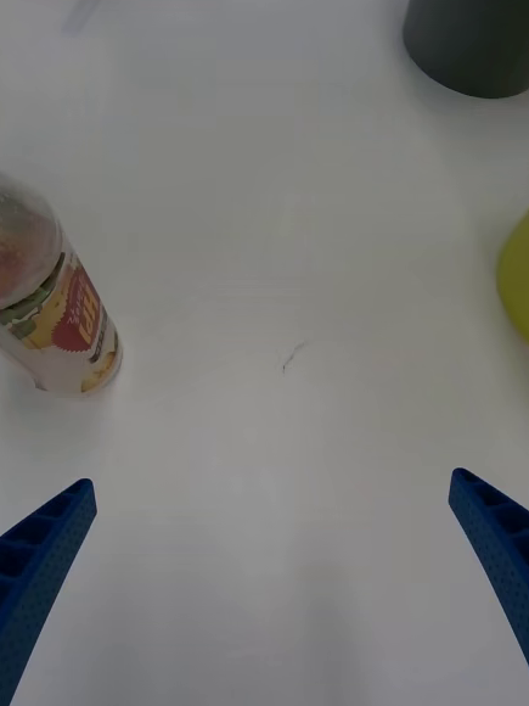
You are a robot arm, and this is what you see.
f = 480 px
What's the depth to the spot at x=86, y=140?
A. 40 centimeters B. 20 centimeters
A.
I'd like to know which is nearer the camera: the label located at x=72, y=321 or the spot at x=511, y=251.
A. the label located at x=72, y=321 B. the spot at x=511, y=251
A.
Estimate how far from the lens the spot at x=196, y=443 is.
A. 19 centimeters B. 33 centimeters
B.
